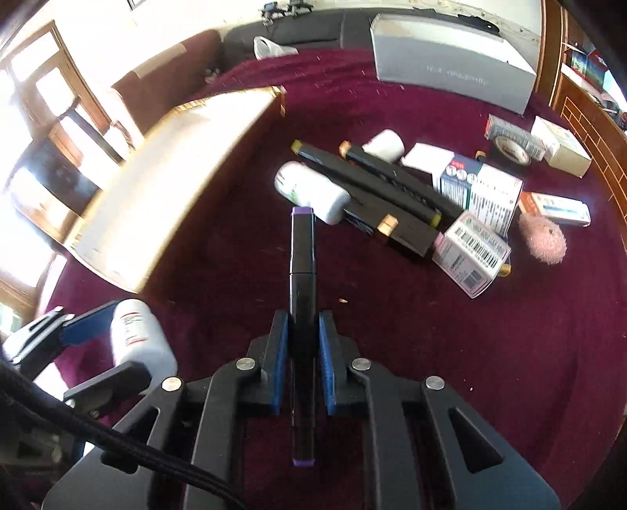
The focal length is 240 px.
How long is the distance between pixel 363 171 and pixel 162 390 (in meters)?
0.195

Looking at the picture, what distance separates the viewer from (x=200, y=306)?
0.602 feet

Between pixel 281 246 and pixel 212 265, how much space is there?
0.063m

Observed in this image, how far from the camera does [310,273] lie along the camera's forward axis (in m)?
0.115

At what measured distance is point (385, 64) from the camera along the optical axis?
28.7 cm

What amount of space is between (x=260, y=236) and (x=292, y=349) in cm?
12.1

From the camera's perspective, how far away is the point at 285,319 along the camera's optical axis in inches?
4.20

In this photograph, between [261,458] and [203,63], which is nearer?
[261,458]

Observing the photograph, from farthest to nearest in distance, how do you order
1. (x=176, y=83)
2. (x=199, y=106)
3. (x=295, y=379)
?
(x=176, y=83), (x=199, y=106), (x=295, y=379)

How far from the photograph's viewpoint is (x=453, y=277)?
0.484 ft

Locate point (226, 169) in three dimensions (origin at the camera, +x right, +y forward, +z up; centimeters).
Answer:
(-7.1, 21.3, 8.5)

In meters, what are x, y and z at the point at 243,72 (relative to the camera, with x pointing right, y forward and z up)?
(-0.148, 0.471, 0.474)

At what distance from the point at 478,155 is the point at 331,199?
0.617ft

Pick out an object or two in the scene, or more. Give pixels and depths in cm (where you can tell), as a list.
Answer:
- boxes (476, 195): 14.2 cm
- pink fuzzy ball (543, 239)
- marker (302, 274): 11.5 cm

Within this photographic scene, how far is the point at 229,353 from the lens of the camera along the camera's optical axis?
0.160m

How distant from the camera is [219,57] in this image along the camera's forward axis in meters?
1.130

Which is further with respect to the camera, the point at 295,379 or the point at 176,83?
the point at 176,83

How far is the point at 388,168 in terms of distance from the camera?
0.593 feet
